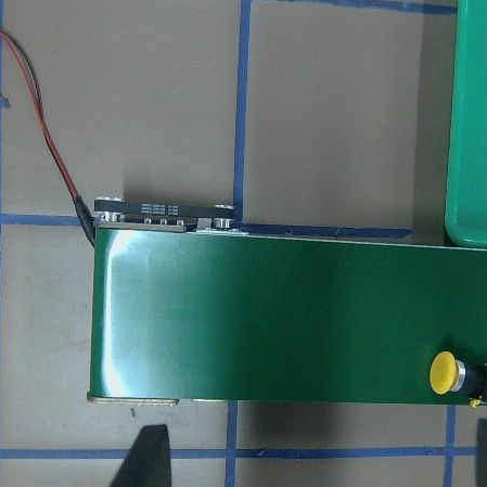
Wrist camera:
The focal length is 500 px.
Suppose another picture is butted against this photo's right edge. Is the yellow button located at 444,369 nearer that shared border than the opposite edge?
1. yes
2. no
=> 1
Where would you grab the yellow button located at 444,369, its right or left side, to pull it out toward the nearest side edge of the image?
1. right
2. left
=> 1
